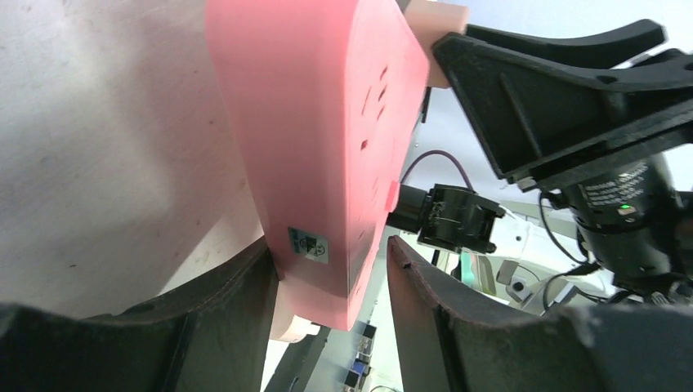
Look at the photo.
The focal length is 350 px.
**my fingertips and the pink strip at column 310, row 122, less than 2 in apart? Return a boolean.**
False

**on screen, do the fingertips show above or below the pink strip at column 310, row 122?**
Below

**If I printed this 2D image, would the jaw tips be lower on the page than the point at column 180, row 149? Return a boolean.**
True

